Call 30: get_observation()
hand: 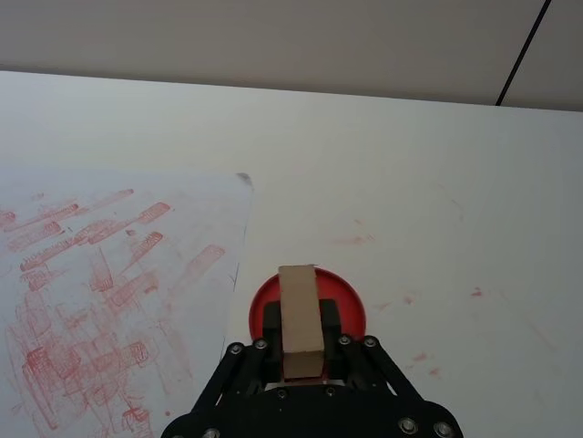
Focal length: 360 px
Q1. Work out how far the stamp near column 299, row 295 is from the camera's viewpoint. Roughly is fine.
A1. around 16 cm

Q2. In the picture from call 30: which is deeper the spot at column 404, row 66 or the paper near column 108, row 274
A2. the spot at column 404, row 66

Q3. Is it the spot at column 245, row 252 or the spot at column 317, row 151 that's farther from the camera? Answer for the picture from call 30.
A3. the spot at column 317, row 151

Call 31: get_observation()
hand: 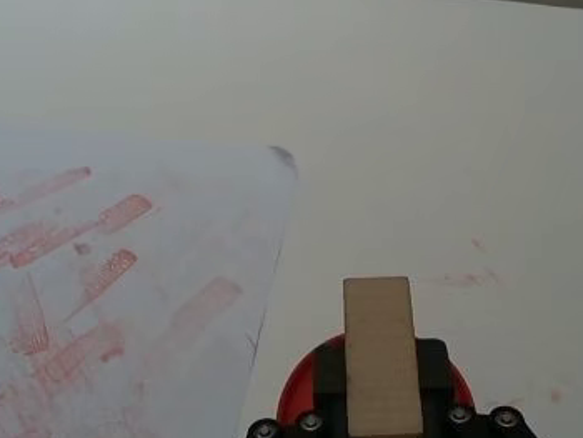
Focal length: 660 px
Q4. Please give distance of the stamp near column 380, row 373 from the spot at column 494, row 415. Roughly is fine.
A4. around 3 cm

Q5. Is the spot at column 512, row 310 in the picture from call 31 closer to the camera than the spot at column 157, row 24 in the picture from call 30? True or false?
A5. true

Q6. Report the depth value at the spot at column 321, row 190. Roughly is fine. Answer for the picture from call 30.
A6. around 27 cm

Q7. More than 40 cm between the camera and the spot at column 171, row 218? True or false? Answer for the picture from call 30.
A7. false

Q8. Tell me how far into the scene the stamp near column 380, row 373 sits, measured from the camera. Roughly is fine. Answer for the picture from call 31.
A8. around 15 cm

